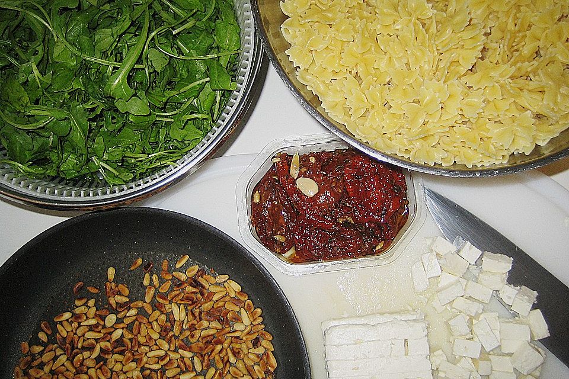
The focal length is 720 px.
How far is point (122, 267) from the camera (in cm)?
57.9
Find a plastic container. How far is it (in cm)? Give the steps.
Location: (331, 265)
Endpoints: (236, 188), (418, 229)
Apparent span = √((418 - 236)² + (229 - 188)²) = 187 px
True span ≈ 14.3 cm
Distance from the camera = focal length · true span / apparent span = 720 · 14.3 / 187 = 55.1 cm
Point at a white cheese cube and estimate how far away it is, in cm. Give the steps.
Location: (526, 358)
Endpoints: (512, 365), (540, 352)
Apparent span = √((540 - 512)² + (365 - 352)²) = 31 px
True span ≈ 2.3 cm
Distance from the camera = focal length · true span / apparent span = 720 · 2.3 / 31 = 53.4 cm
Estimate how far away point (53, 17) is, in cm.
49.5
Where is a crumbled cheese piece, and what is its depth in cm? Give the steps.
Location: (485, 335)
Endpoints: (477, 321), (494, 348)
Apparent span = √((494 - 477)² + (348 - 321)²) = 32 px
True span ≈ 2.4 cm
Distance from the camera = focal length · true span / apparent span = 720 · 2.4 / 32 = 54.0 cm
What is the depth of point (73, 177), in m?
0.521
